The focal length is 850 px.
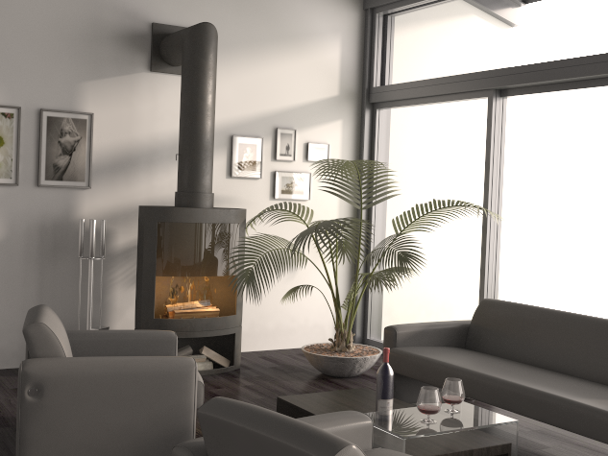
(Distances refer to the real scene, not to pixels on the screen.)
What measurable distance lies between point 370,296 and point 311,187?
3.72ft

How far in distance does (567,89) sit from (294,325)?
314 centimetres

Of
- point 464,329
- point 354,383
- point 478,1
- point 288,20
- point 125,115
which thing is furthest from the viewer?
point 478,1

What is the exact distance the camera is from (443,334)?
18.6 ft

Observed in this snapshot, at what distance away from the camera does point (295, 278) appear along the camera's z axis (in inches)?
296

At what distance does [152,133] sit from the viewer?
6.77 meters

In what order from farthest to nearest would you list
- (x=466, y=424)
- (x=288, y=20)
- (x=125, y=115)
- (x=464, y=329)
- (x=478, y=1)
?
1. (x=478, y=1)
2. (x=288, y=20)
3. (x=125, y=115)
4. (x=464, y=329)
5. (x=466, y=424)

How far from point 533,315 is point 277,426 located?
3.25 m

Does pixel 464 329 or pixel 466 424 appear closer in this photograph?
pixel 466 424

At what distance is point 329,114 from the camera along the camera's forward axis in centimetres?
761

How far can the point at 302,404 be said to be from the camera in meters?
4.56

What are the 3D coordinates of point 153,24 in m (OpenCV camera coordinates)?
(-1.19, -1.61, 6.70)

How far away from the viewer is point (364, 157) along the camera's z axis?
771cm

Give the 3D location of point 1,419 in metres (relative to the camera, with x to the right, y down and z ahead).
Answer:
(-1.75, 1.11, 4.98)

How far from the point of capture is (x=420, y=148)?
26.7 feet

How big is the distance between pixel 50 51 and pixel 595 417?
4.58 metres

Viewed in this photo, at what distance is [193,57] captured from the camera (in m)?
6.25

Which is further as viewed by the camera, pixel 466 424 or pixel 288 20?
pixel 288 20

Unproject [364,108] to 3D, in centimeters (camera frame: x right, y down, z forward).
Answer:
(55, -108, 769)

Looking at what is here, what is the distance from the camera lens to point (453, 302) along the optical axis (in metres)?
8.46

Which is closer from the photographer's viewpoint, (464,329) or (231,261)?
(464,329)

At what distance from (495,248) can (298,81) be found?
7.52 ft

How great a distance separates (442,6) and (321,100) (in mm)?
1683
